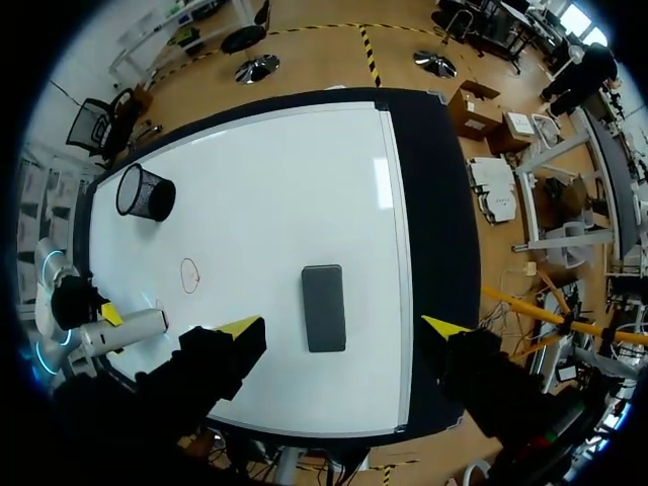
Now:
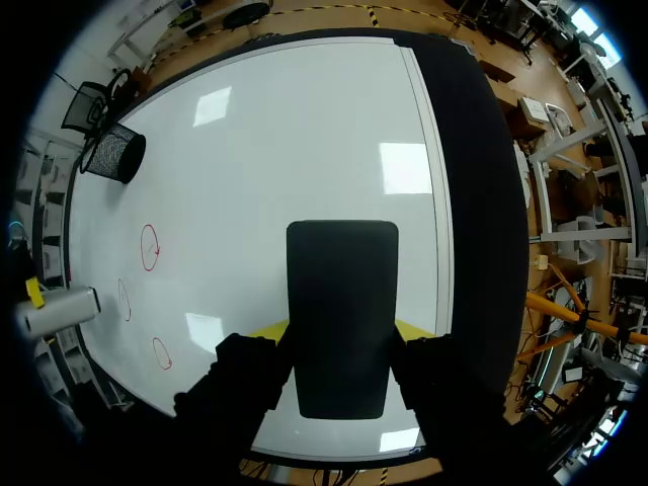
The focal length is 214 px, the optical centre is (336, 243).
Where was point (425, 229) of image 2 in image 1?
[389, 262]
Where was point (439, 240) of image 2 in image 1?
[400, 269]
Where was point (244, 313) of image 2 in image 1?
[267, 320]
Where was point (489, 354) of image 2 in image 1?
hidden
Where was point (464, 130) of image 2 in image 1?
[425, 182]
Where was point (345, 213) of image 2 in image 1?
[335, 253]
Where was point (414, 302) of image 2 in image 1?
[383, 310]
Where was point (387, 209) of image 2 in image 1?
[362, 249]
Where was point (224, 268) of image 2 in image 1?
[252, 290]
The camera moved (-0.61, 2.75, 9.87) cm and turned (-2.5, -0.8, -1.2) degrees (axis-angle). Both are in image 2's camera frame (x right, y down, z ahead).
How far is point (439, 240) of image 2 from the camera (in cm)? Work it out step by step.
Match in image 1: (400, 269)
Lens distortion: too large to triangulate
Depth by eye ≈ 18.3 cm
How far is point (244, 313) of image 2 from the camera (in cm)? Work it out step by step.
Match in image 1: (267, 320)
Lens distortion: too large to triangulate
Depth by eye ≈ 19.0 cm
